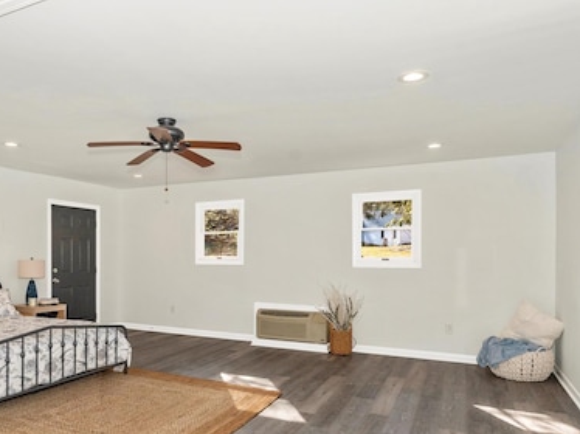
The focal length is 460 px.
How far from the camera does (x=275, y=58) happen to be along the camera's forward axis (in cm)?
298

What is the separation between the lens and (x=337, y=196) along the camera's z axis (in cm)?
673

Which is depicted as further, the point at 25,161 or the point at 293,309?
the point at 293,309

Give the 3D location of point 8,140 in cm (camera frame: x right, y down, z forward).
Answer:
(-294, -80, 462)

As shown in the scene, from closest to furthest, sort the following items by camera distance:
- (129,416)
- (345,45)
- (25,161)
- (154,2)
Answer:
(154,2) → (345,45) → (129,416) → (25,161)

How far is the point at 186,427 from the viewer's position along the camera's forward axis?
329 cm

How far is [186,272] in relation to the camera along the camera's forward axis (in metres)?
7.52

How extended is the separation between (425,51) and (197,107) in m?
1.72

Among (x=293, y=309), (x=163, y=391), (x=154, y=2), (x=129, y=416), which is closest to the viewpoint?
(x=154, y=2)

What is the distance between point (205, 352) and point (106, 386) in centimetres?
198

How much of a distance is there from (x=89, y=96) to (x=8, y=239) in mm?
3579

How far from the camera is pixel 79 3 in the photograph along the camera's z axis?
2.25 metres

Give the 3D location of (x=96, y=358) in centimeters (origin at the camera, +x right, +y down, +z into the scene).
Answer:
(-196, 144, 436)

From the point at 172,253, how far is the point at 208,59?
5.18 meters

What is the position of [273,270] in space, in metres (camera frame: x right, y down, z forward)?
(-0.27, 0.83, 7.01)

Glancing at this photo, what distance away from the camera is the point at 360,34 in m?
2.74

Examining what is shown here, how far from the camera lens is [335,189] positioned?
6754 mm

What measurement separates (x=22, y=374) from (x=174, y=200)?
4.44 metres

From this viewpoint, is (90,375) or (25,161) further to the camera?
(25,161)

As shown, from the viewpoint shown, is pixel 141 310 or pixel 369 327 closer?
pixel 369 327

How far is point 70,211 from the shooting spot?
7.00 meters

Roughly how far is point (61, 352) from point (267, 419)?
200cm

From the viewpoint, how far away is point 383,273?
6409 mm
